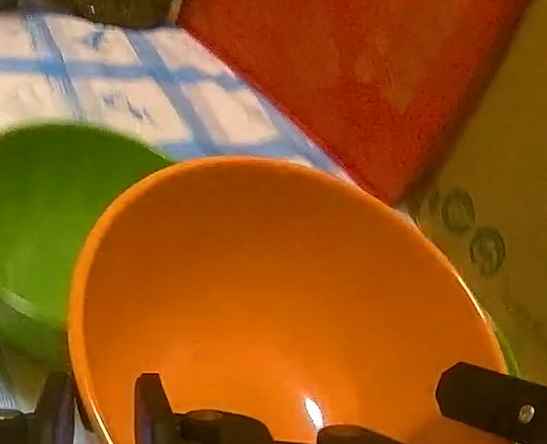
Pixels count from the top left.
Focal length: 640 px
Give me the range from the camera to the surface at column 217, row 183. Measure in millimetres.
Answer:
214 mm
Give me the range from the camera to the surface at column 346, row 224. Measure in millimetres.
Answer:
234 mm
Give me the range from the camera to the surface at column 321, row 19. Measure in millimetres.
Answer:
586 mm
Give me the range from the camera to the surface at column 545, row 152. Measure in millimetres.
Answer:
486 mm
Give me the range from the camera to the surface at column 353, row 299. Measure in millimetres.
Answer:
239 mm
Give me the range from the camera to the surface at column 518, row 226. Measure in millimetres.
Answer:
512 mm
